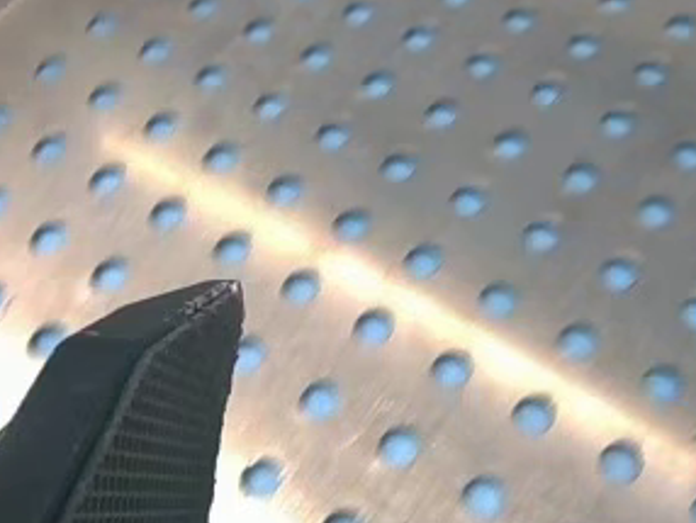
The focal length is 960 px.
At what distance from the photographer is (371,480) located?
0.542 ft

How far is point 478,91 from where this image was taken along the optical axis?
206mm

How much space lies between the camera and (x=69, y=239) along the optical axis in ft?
0.636

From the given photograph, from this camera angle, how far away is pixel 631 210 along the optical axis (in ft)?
0.618

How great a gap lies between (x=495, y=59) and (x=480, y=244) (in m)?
0.049

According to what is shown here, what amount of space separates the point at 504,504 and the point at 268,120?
0.311 feet

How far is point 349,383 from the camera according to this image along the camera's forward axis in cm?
17.5

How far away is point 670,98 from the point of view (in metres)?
0.202

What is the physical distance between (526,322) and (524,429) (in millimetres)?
21

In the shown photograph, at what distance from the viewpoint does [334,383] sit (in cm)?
17.6

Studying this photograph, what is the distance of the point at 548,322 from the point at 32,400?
0.119 m

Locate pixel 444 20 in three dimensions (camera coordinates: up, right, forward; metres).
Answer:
(0.056, 0.022, 0.218)

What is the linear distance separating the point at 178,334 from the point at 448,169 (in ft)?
0.400

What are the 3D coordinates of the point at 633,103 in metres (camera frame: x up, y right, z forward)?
(0.034, 0.062, 0.202)

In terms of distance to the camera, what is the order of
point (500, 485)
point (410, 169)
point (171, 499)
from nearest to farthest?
point (171, 499) < point (500, 485) < point (410, 169)

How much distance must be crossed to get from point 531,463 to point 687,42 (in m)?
0.106

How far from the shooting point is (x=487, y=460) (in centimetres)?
16.5

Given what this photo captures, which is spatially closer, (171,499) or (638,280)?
(171,499)

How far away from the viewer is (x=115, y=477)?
0.231 feet

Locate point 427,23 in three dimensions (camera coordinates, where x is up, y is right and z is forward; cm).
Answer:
(5.5, 1.8, 21.8)

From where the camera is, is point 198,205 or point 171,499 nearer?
point 171,499

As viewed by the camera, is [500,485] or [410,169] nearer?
[500,485]

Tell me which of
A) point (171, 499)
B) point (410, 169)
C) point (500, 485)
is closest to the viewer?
point (171, 499)
